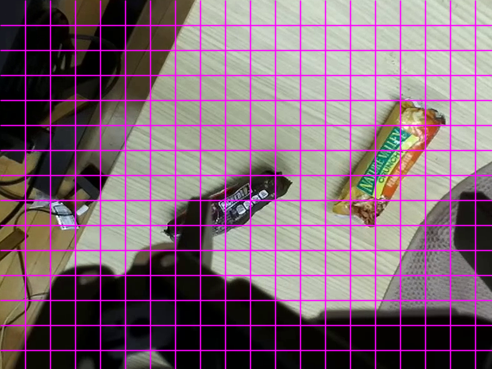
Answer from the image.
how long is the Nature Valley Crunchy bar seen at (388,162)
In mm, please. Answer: Roughly 120 millimetres.
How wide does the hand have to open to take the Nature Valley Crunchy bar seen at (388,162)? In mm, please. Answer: Roughly 41 millimetres.
